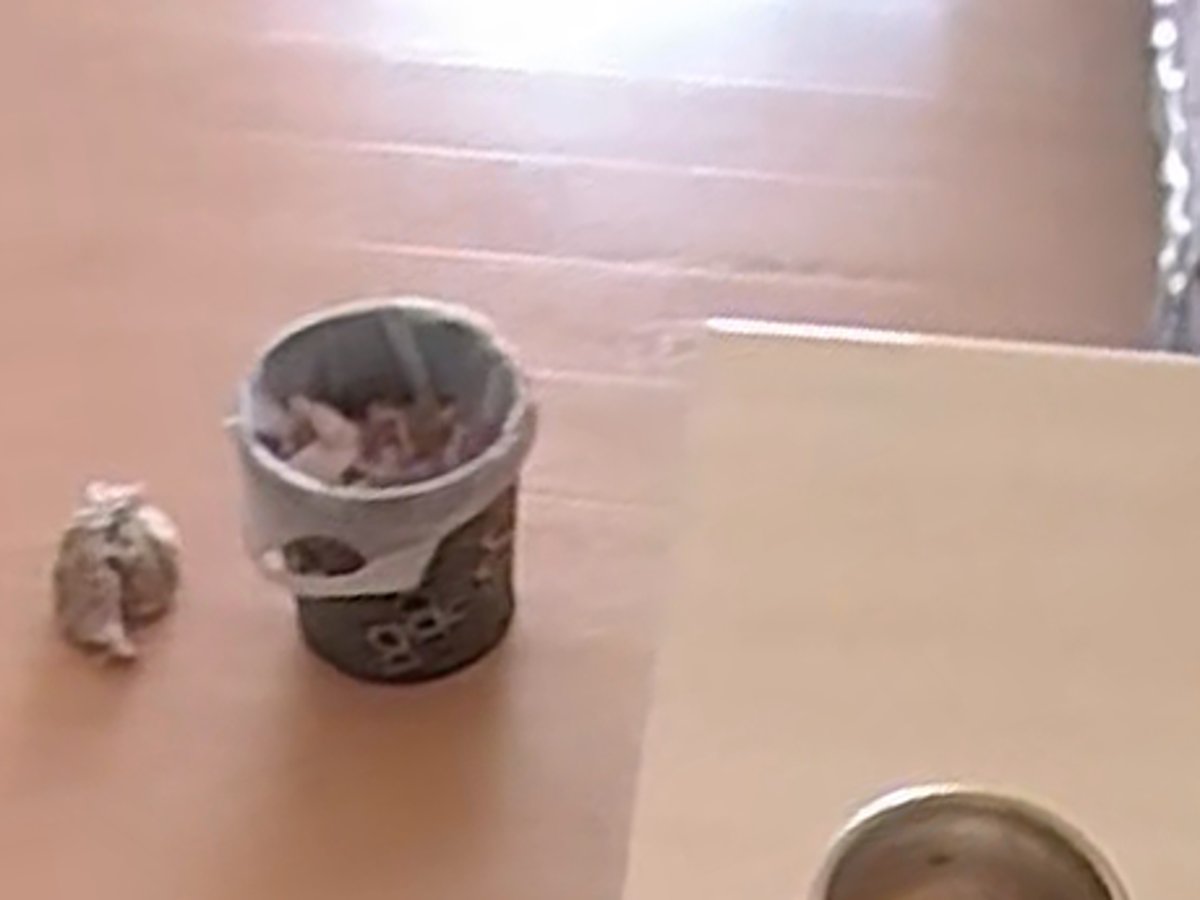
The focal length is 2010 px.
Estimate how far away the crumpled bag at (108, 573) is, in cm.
172.4
